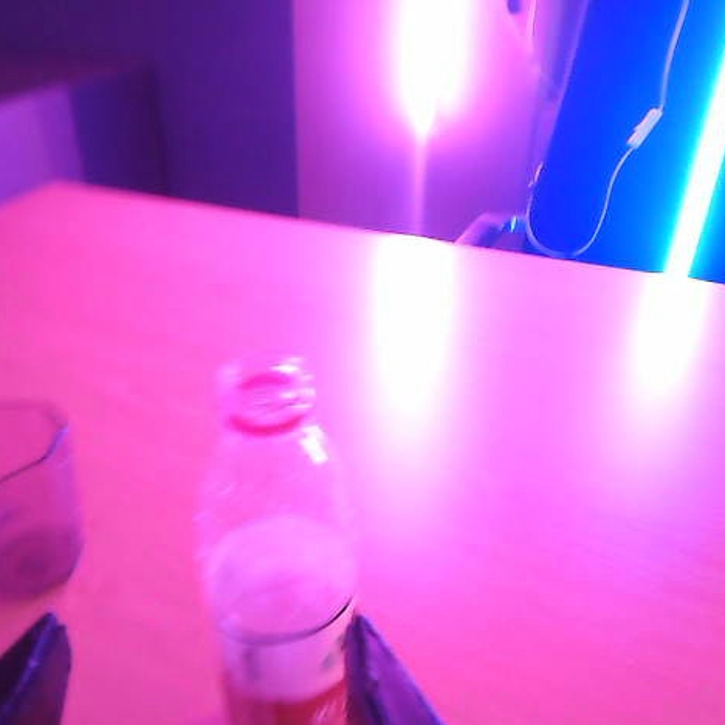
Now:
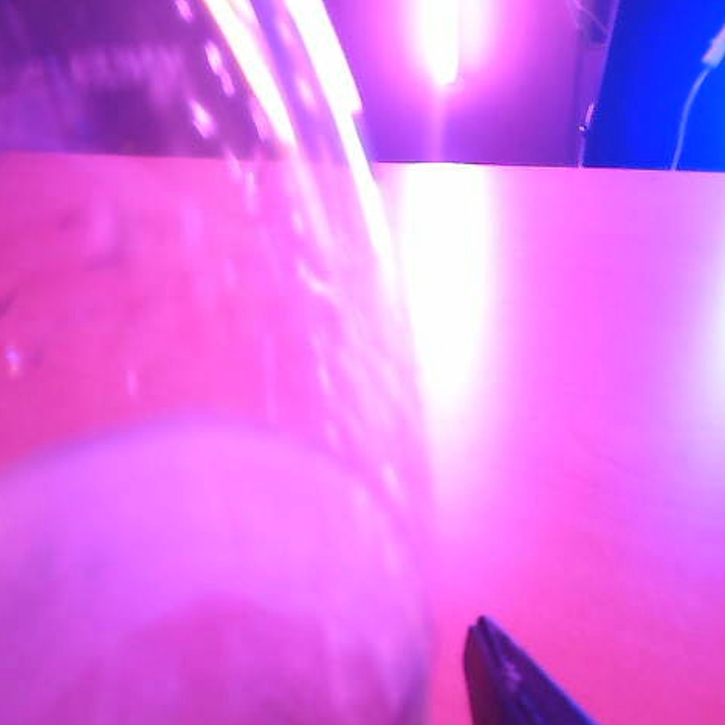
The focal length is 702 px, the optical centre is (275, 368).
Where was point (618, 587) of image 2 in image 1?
[469, 570]
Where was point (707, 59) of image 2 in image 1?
[631, 142]
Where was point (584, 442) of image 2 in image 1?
[468, 486]
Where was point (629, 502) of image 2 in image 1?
[485, 524]
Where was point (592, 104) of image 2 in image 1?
[540, 164]
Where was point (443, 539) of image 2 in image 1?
[384, 543]
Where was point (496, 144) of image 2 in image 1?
[463, 186]
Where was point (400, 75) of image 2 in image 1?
[383, 121]
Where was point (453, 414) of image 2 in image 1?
[396, 465]
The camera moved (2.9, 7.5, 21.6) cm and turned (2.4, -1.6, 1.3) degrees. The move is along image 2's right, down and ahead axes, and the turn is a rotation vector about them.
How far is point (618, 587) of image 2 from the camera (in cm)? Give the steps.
In image 1: (469, 570)
Lens distortion: small
Without the rotation = (469, 570) rotated by (-2.4, 1.6, -1.3) degrees = (498, 599)
Disparity in x = 498 - 618 = -120 px
Pixels from centre = 498 - 275 = 223 px
Depth = (focal length × move right - pixels from centre × move ahead) / disparity = (702 × 2.9 - 223 × 21.6) / (-120) = (2035.8 - 4816.8) / (-120) = -2781 / (-120) = 23.2 cm
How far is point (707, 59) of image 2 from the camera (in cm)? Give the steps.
In image 1: (631, 142)
Lens distortion: small
Without the rotation = (631, 142) rotated by (-2.4, 1.6, -1.3) degrees = (646, 163)
Disparity in y = 163 - 59 = 104 px
Pixels from centre = 163 - 368 = -205 px
Depth = (focal length × move down - pixels from centre × move ahead) / disparity = (702 × 7.5 - (-205) × 21.6) / 104 = (5265 - (-4428)) / 104 = 9693 / 104 = 93.2 cm
